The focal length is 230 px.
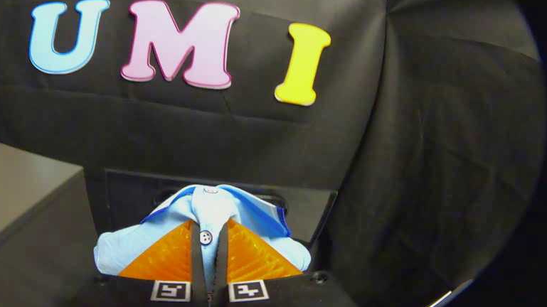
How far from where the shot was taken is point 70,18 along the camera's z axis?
393 millimetres

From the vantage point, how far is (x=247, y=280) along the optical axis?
82 mm

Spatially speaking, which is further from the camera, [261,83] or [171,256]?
[261,83]

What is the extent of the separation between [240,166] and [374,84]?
2.098ft

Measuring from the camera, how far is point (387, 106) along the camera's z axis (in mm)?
801

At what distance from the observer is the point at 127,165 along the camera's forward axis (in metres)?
0.687

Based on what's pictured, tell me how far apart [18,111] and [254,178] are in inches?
40.01

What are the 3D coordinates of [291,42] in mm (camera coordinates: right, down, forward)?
(78, -407, 672)

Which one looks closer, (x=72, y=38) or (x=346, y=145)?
(x=72, y=38)

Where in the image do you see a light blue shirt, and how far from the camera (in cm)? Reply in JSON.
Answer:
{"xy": [208, 211], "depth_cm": 13.9}

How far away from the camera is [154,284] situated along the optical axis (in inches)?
2.52

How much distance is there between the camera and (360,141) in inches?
35.69

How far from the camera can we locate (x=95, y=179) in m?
0.667

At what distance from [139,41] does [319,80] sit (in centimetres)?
62.1

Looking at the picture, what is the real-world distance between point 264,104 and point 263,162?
0.779 ft

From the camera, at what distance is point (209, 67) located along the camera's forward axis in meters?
0.635

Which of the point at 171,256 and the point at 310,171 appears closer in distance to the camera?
the point at 171,256

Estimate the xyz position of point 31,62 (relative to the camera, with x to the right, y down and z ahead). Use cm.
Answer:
(-85.0, -34.2, 39.7)
